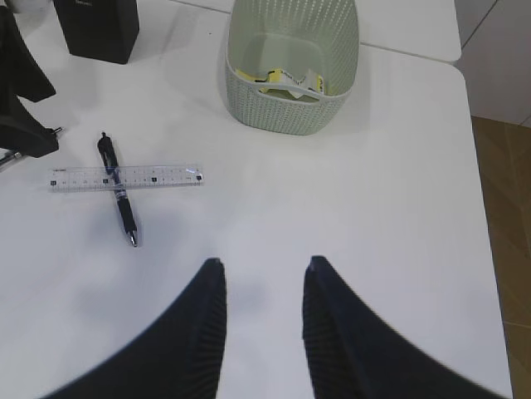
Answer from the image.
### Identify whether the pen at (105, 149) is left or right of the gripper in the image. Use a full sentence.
For alignment with the pen at (105, 149), the direction of travel is left.

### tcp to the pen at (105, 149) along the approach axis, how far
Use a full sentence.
Projected onto the approach axis, the distance from the fingertips to the pen at (105, 149) comes to 34 centimetres.

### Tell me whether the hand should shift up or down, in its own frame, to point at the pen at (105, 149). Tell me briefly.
Move the gripper down.

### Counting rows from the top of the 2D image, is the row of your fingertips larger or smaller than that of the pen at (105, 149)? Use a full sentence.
The row number is larger for the fingertips.

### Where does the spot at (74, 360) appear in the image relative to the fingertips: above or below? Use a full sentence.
In the image, the spot at (74, 360) is below the fingertips.

